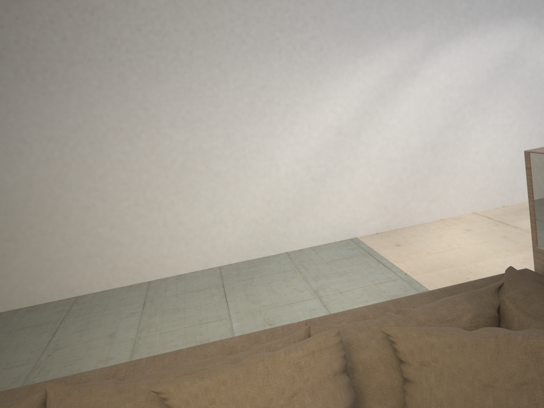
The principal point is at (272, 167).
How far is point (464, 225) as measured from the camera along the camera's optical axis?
4.04m

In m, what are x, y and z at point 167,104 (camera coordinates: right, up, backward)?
(-0.84, 0.50, -3.79)

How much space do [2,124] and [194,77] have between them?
150 cm

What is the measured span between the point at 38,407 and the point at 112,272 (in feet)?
9.19

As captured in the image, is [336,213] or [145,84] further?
[336,213]

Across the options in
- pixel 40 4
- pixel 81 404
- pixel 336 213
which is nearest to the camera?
pixel 81 404

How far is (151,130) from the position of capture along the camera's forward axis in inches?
149

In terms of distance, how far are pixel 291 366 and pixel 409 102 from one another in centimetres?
342

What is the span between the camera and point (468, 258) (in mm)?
3312

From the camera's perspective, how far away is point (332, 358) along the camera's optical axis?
112 centimetres

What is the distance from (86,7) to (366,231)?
2964mm

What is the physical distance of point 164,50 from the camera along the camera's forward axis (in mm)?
3744

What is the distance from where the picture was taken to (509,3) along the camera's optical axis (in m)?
4.21

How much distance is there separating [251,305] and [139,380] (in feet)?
6.46

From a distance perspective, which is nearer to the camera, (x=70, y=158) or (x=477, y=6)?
(x=70, y=158)

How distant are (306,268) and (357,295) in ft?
2.25

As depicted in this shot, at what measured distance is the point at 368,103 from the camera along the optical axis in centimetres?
408

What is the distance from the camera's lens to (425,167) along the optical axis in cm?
423

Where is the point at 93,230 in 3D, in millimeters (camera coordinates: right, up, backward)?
(-1440, -511, -3794)

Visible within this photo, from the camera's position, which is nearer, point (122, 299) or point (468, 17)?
point (122, 299)

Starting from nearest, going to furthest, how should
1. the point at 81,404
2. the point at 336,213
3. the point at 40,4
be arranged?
the point at 81,404 < the point at 40,4 < the point at 336,213

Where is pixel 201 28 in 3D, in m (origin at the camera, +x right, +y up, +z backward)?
(-0.57, 1.11, -3.77)

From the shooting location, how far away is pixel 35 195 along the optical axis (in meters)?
3.69
